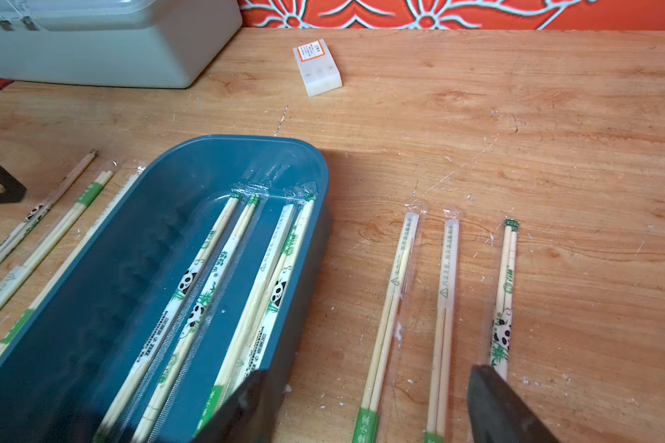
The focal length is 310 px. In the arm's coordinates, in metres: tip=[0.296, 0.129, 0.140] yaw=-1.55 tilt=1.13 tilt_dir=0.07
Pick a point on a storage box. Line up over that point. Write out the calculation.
Storage box: pixel (84, 321)
Spot straight below the gripper: (394, 427)
Gap right in the picture ≈ -0.215 m
Gap up in the picture ≈ 0.055 m
Picture right, in the arm's axes = (cos(yaw), sin(yaw)) = (cos(-1.55), sin(-1.55)) = (0.021, -1.000)
Picture up, in the arm's axes = (-sin(yaw), cos(yaw)) = (1.000, 0.021)
Move = gap right × picture right + gap up × picture up = -0.215 × (0.021, -1.000) + 0.055 × (1.000, 0.021) = (0.050, 0.216) m
New position = tip + move = (0.296, 0.129) + (0.050, 0.216) = (0.346, 0.345) m
Length of the move = √(0.050² + 0.216²) = 0.222 m
Lined up already (within 0.02 m)? 0.222 ≥ 0.02, so no
